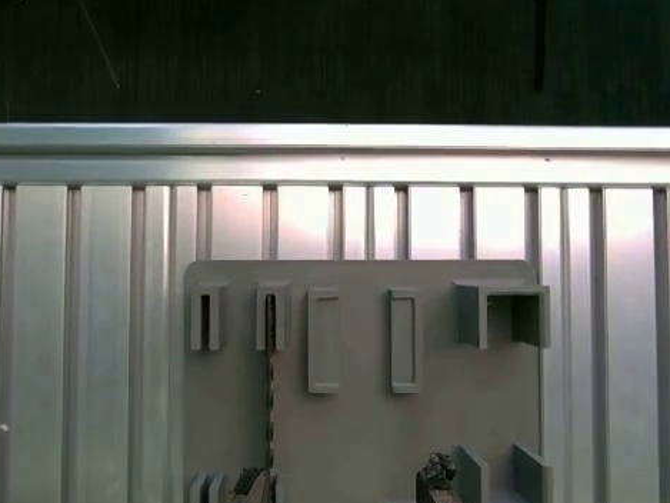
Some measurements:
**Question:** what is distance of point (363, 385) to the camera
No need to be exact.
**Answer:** roughly 33 cm

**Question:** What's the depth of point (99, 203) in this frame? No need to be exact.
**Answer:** roughly 33 cm

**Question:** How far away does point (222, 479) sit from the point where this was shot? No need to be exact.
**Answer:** roughly 32 cm

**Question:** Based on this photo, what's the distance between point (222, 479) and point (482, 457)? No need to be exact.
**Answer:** roughly 15 cm

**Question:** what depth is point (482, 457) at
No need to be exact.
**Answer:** roughly 34 cm

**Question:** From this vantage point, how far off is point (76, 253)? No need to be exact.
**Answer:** roughly 33 cm

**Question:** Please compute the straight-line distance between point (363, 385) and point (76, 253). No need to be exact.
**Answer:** roughly 19 cm

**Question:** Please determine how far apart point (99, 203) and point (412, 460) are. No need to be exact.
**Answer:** roughly 24 cm

